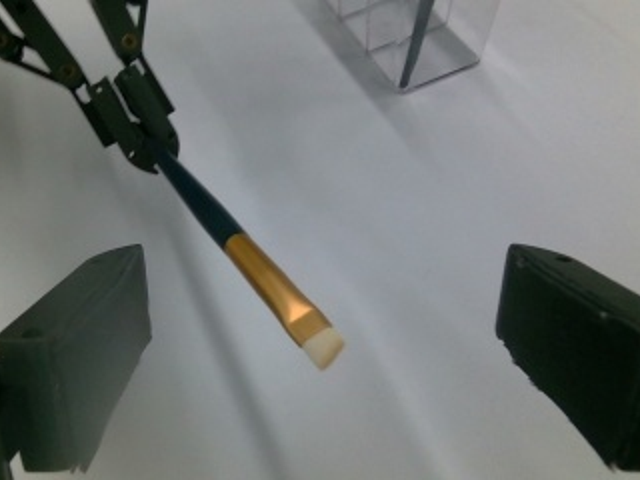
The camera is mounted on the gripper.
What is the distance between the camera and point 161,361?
197 millimeters
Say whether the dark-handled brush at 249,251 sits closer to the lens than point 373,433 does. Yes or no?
yes
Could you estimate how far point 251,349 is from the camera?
197 millimeters
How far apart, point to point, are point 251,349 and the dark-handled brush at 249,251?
109 millimeters
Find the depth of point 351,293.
207 millimeters
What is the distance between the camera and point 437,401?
182 millimeters
